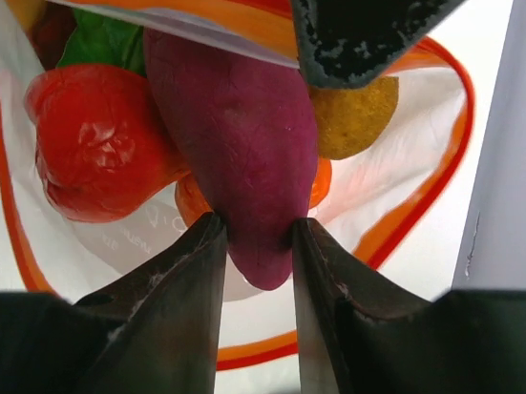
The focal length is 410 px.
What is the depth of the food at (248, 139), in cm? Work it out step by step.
Real span: about 4.4 cm
Edge pixels: (190, 168), (312, 108)
Apparent span = sqrt((312 - 190)^2 + (168 - 108)^2) = 136 px
Distance = focal length * real span / apparent span = 410 * 4.4 / 136 = 13.3 cm
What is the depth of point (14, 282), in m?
0.258
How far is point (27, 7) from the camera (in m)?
0.223
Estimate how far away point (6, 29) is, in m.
0.224
